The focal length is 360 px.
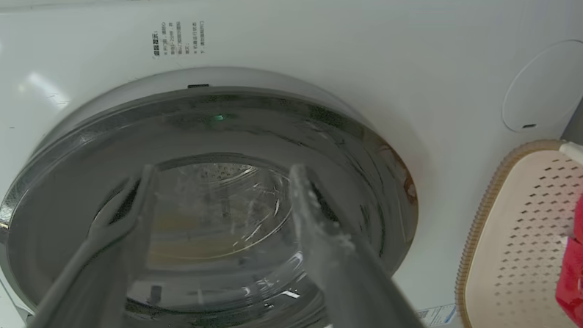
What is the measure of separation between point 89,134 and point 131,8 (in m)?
0.113

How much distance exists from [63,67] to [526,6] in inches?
18.12

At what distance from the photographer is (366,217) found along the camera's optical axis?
44.9 centimetres

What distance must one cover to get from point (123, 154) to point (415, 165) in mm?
357

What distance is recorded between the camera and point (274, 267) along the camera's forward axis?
1.878ft

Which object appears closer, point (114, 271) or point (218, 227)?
point (114, 271)

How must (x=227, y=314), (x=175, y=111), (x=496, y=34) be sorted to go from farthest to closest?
(x=227, y=314), (x=496, y=34), (x=175, y=111)

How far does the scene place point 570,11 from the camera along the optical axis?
16.88 inches

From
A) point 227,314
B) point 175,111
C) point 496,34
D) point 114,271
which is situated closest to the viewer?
point 114,271

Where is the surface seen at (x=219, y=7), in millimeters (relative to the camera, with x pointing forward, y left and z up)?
(307, 63, 137)

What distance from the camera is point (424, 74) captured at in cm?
41.7

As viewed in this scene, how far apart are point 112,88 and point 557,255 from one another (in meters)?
0.601

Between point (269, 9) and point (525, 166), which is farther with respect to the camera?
point (525, 166)

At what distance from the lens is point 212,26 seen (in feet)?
1.029

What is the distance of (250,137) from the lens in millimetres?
333

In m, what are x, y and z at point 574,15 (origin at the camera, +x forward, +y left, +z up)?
(0.433, -0.298, 0.159)

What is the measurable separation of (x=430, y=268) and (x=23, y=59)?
2.129ft

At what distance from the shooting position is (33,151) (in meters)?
0.330

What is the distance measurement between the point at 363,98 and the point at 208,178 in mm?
213

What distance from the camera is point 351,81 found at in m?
0.392

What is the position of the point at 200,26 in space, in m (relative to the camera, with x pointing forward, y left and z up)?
(0.310, 0.081, 0.123)

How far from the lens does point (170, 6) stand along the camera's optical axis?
293mm

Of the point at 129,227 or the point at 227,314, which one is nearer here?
the point at 129,227
